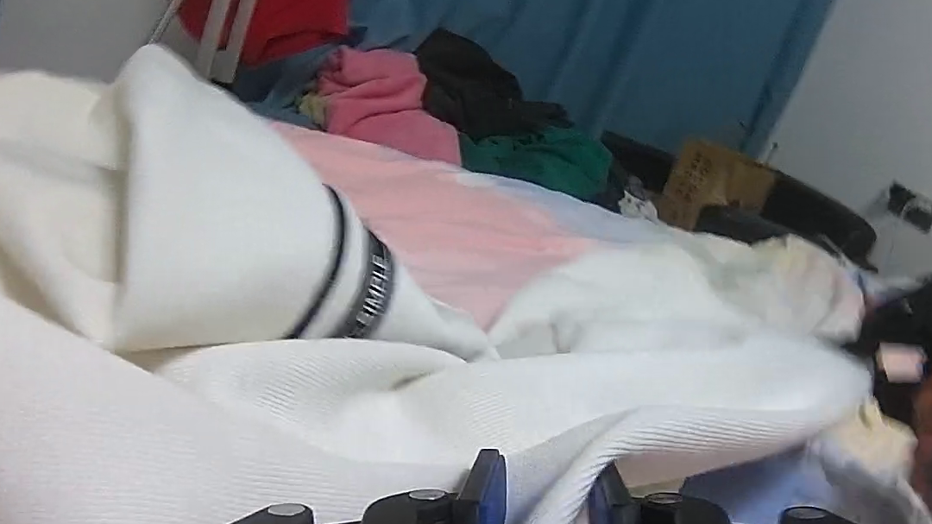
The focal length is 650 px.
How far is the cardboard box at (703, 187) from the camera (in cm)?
198.4
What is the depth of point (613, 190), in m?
1.43
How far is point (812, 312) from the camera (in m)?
0.75
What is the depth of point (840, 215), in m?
1.78
